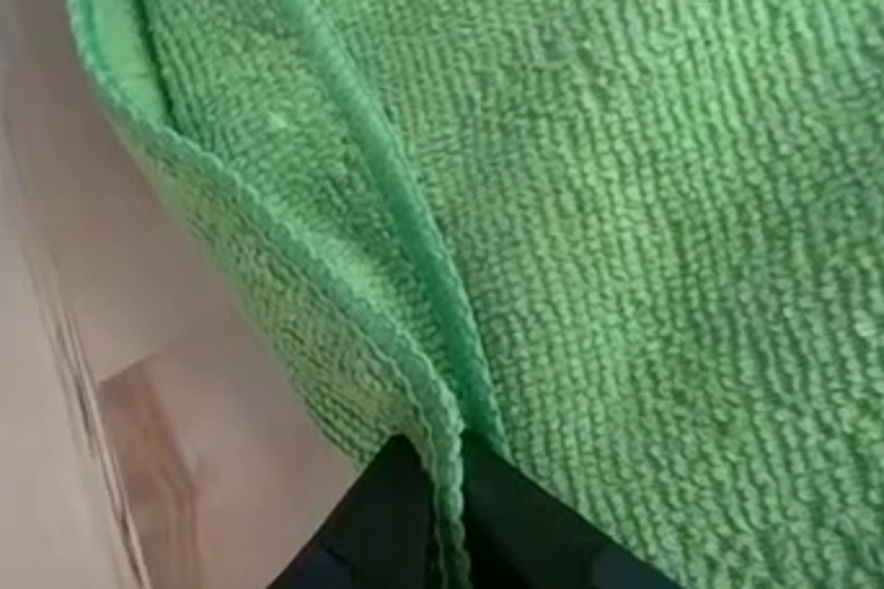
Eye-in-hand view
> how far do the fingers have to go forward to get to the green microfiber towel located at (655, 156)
Around 0.6cm forward.
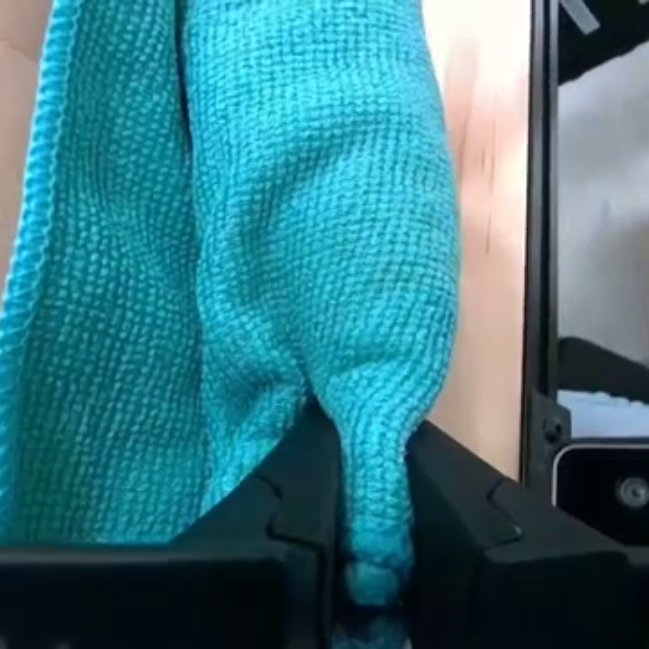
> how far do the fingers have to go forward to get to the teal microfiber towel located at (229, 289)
Around 0.8cm forward.
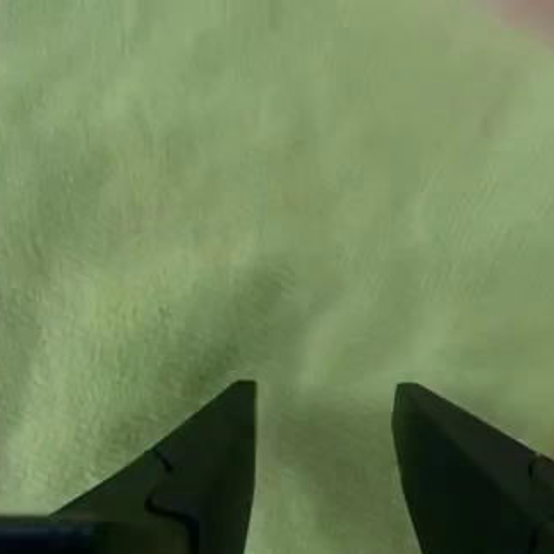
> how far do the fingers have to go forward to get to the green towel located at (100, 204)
Around 2.7cm forward.
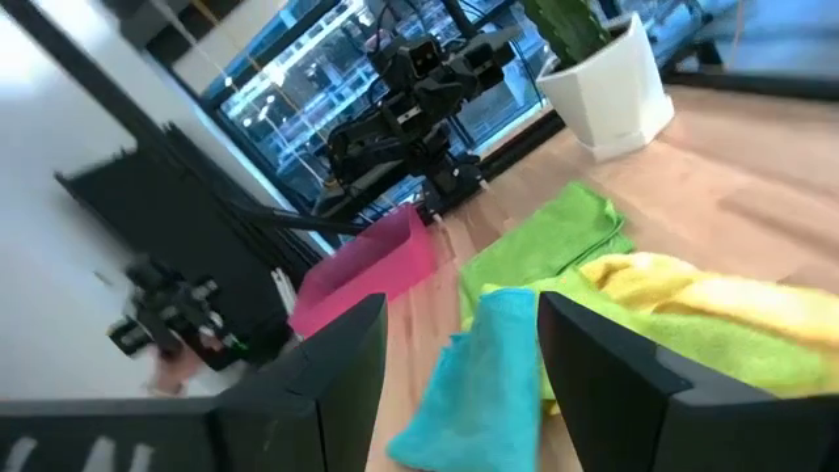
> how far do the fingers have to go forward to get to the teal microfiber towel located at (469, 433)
Around 17.1cm forward.
